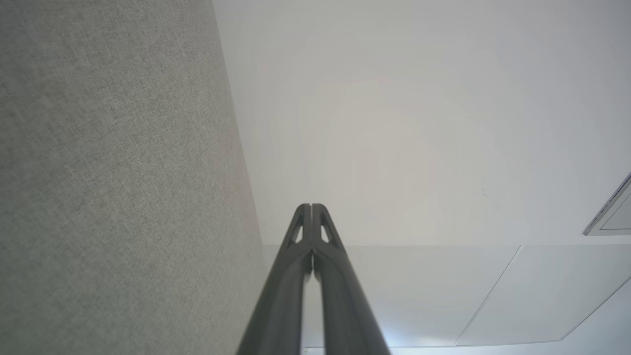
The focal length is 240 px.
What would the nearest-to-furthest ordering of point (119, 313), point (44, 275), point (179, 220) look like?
point (44, 275), point (119, 313), point (179, 220)

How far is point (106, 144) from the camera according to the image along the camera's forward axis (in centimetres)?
14.5

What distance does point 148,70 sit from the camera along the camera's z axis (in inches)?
7.07

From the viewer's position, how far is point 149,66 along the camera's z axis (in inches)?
7.12

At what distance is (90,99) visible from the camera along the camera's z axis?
135 mm

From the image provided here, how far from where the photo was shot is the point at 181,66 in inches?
8.70

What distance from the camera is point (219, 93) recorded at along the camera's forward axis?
0.304m

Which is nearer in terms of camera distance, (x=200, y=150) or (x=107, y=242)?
(x=107, y=242)

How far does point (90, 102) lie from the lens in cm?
13.5

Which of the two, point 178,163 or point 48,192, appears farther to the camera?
point 178,163

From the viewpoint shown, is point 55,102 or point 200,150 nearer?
point 55,102

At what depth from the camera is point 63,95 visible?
0.121 meters

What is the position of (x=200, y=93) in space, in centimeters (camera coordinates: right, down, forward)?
(-12.0, -8.1, 25.6)

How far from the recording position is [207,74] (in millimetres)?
272

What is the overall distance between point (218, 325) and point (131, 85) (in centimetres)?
27.4

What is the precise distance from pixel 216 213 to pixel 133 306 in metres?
0.127

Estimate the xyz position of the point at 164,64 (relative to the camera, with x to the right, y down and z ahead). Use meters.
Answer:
(-0.123, -0.087, 0.198)

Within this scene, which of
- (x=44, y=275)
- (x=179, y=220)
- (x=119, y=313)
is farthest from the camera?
(x=179, y=220)

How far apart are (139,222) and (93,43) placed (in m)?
0.116

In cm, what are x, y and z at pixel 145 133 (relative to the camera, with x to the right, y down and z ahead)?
(-12.3, -2.6, 17.5)

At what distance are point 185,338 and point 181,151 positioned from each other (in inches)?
6.85

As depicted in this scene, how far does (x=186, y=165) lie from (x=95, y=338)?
0.138 m

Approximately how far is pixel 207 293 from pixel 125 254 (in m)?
0.131
